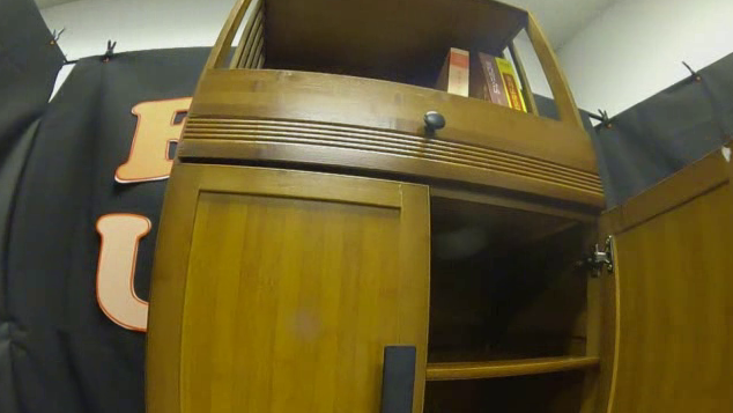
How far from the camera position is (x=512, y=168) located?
1.430 feet

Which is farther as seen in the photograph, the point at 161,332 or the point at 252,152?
the point at 252,152

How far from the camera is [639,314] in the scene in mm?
339

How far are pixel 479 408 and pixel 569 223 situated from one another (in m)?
0.495

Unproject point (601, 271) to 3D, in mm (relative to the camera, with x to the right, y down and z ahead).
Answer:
(321, 84, 423)

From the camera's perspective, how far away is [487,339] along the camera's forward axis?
0.696 meters

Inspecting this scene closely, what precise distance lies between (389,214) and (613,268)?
314mm

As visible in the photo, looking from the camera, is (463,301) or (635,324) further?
(463,301)

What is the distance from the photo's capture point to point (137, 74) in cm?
94.8

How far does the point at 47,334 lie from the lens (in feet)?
1.999

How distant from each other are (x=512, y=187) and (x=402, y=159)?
0.140 m

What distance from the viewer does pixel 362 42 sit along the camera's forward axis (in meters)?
0.818

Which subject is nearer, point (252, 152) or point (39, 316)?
point (252, 152)

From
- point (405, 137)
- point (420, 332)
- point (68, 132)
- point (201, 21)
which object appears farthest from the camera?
point (201, 21)

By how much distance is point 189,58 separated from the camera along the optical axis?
1.010 m

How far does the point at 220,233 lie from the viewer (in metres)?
0.326

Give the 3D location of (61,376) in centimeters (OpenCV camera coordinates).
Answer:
(-77.5, 45.1, 60.2)

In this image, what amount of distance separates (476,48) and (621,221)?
60.1 centimetres

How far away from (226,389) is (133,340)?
0.627 metres

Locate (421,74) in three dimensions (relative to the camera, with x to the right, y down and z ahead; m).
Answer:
(0.147, -0.399, 0.918)

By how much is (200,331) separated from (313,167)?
21.5 centimetres

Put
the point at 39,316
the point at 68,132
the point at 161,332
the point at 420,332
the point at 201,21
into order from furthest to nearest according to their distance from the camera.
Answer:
the point at 201,21
the point at 68,132
the point at 39,316
the point at 420,332
the point at 161,332

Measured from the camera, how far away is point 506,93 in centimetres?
67.0
